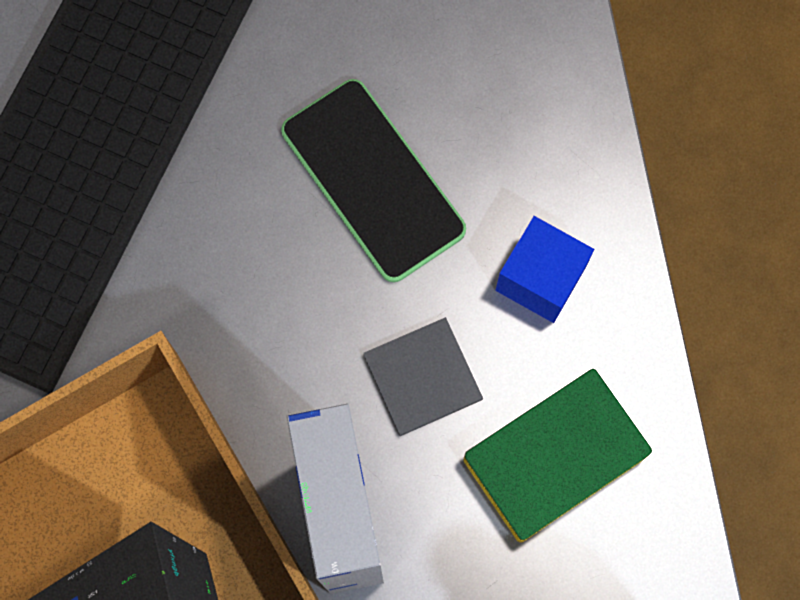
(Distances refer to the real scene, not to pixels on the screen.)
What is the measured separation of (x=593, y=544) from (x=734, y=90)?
985mm

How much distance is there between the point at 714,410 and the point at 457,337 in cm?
78.2

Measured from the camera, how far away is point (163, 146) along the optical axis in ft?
3.64

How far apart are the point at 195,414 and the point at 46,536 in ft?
0.44

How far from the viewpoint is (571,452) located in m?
1.04

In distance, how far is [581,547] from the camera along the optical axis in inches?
41.43

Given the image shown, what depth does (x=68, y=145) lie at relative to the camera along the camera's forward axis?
3.631 ft

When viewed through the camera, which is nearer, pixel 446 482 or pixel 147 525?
pixel 147 525

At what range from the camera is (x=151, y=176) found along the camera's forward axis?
1.10 m

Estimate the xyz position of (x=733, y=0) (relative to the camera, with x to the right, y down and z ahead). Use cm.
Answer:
(42.9, -38.5, 191.6)

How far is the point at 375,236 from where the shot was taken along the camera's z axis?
109.9cm

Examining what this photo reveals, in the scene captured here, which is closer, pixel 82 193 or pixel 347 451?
pixel 347 451

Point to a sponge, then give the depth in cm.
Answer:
(557, 454), 104.2 cm

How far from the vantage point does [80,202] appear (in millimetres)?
1096

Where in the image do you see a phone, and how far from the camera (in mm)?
(373, 180), 1109 mm

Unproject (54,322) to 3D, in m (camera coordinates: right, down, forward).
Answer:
(-0.250, 0.016, 1.077)

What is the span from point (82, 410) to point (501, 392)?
0.30m

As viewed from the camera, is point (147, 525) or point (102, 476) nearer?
point (147, 525)

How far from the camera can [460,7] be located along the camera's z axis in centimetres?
115.2
